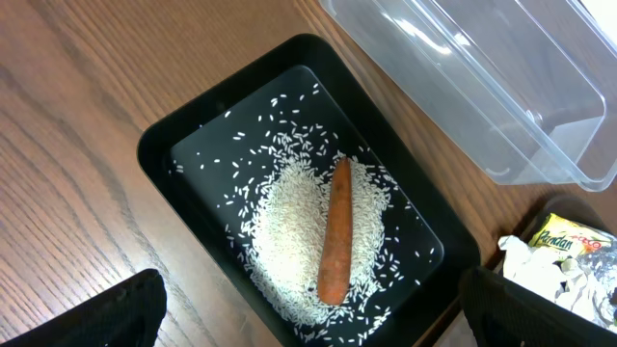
Which of the spot at (425, 289) and the spot at (86, 186) is at the greater distance from the camera? The spot at (425, 289).
Camera-to-small orange carrot seen at (335, 231) range? 27.2 centimeters.
What's the camera's distance to the shallow black tray seen at (159, 145)? 25.7 centimeters.
Is the distance from the camera to the spot at (406, 20) greater than the distance to the spot at (219, 43)? No.
Estimate how far from the lens the spot at (321, 332) is. 28.1 centimeters.
camera to the spot at (415, 167) distance pls 28.8 centimeters.
